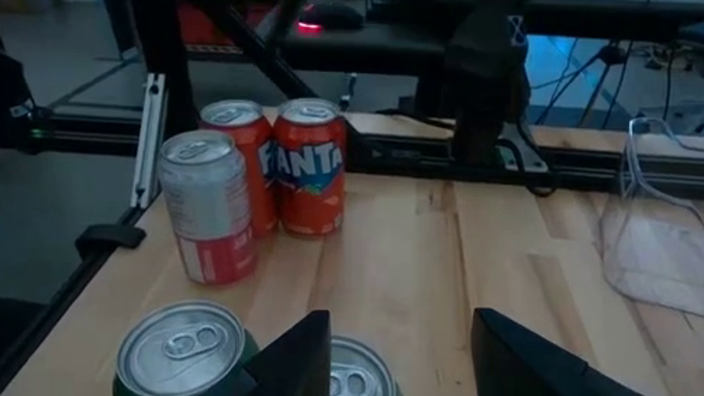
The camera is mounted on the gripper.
Operator: In a 1x2 grid whose cells are indexed by decreasing x, which cell contains the red soda can at column 235, row 117, column 1 or column 0?
Robot: Column 1
Operator: Scrolling through this picture from its lower end, which of the green can at column 189, row 345 or the red soda can at column 235, row 117 do you come across first?
Robot: The green can
Operator: Flicking between left and right images of a stereo camera here, which would appear to jump less: the green can at column 189, row 345 or the red soda can at column 235, row 117?
Robot: The red soda can
Operator: Reading the picture as a north-up map, is the red soda can at column 235, row 117 further north than the green can at column 189, row 345?
Robot: Yes
Operator: Relative to the green can at column 189, row 345, is the camera's pointing error a rightward one?
Robot: Yes
Operator: Suppose a half-photo thumbnail must include the red soda can at column 235, row 117. Which half, right or left, should it show?
Robot: Left
